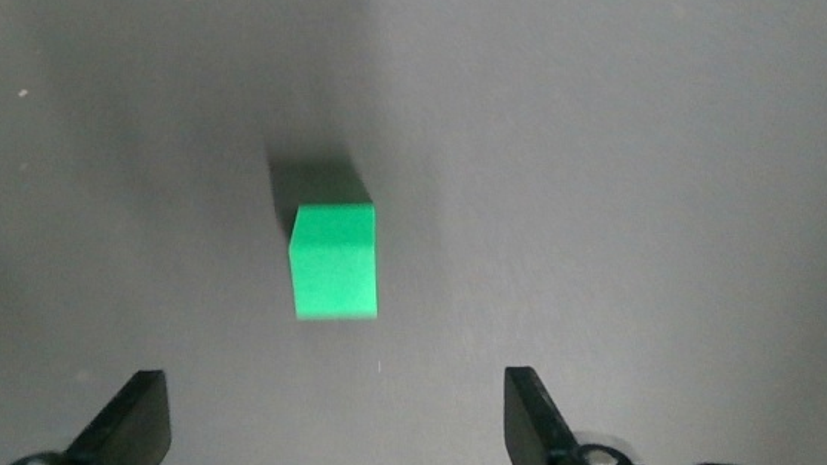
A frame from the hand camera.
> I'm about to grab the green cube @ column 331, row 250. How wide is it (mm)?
Somewhere near 35 mm.
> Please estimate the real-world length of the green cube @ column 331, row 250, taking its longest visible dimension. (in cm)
Approximately 5 cm.
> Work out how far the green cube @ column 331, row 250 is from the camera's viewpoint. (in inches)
The depth is 9 in.
